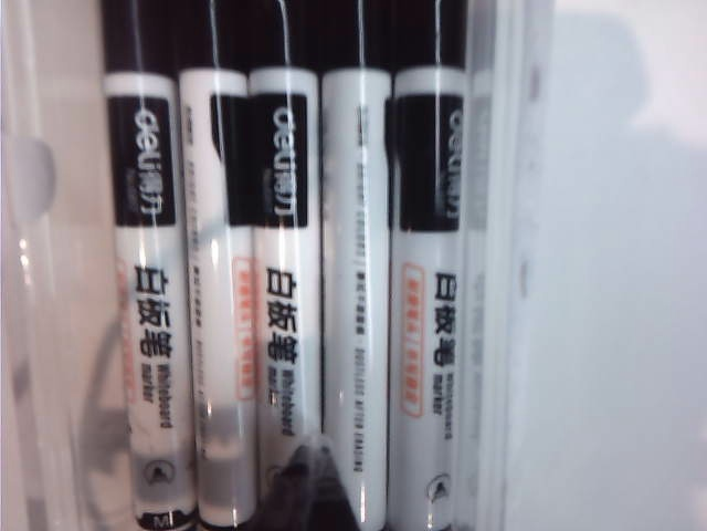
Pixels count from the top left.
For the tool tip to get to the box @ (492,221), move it 3.6cm right, 3.3cm up and 3.5cm forward.
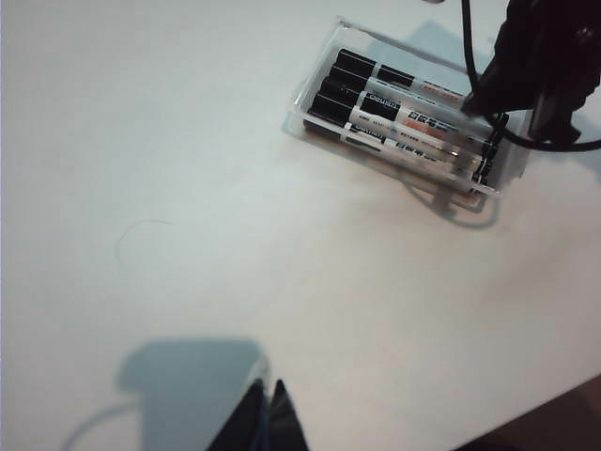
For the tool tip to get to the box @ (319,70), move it 1.5cm right, 2.3cm up and 29.2cm forward.
